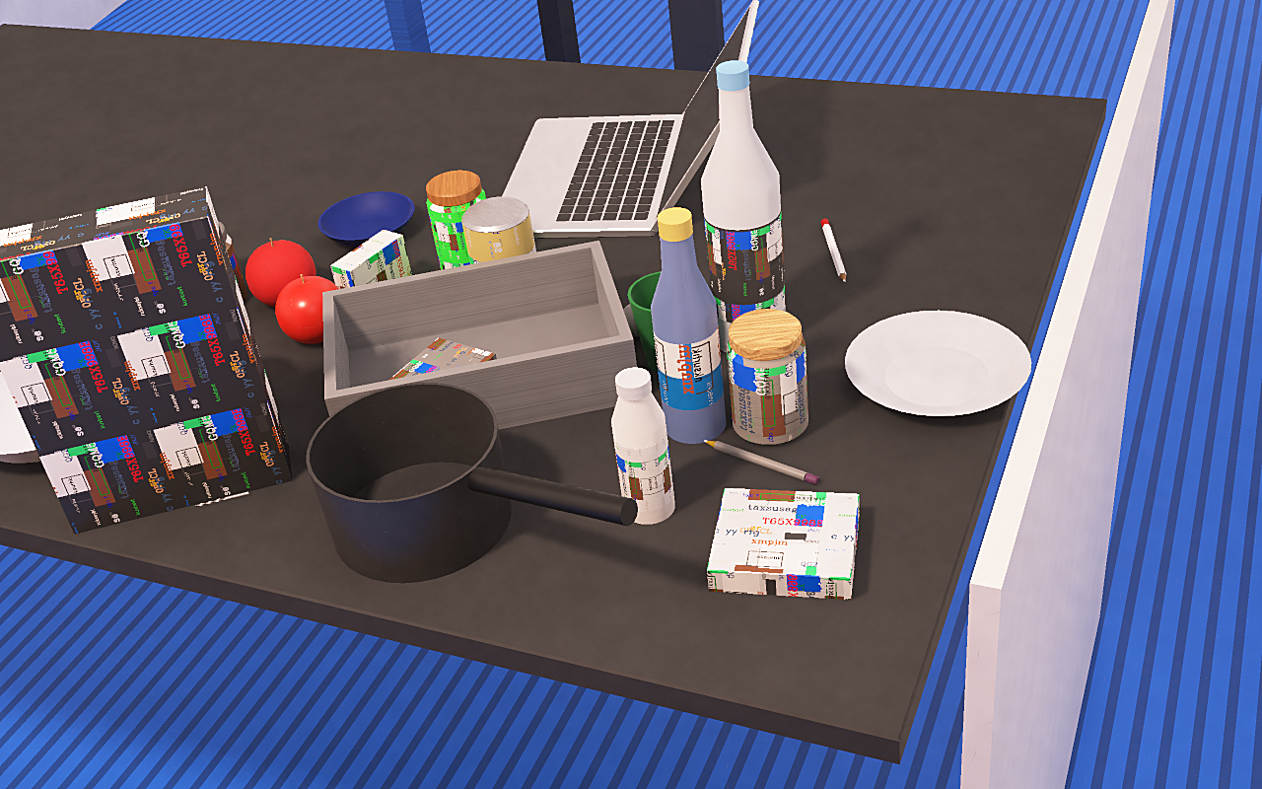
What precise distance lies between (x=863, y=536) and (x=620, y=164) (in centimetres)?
74.8

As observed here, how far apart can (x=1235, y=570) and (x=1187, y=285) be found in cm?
90.3

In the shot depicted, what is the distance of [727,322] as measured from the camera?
1454mm

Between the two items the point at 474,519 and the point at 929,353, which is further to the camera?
the point at 929,353

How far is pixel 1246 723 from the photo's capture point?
2175mm

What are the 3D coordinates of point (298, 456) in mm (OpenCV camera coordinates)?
(-329, 61, 1414)

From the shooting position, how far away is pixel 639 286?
4.760 feet

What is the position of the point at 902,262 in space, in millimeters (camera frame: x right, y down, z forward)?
(301, -146, 1582)

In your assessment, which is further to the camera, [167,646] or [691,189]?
[167,646]

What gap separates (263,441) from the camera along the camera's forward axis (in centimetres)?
134.9

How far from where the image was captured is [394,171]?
74.77 inches

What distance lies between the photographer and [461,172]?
5.256 ft

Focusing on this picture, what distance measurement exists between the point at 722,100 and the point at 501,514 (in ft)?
1.43

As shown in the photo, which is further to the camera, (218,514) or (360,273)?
(360,273)

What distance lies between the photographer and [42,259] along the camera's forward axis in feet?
3.92

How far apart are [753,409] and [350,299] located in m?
0.47

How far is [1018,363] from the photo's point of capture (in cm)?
138.1
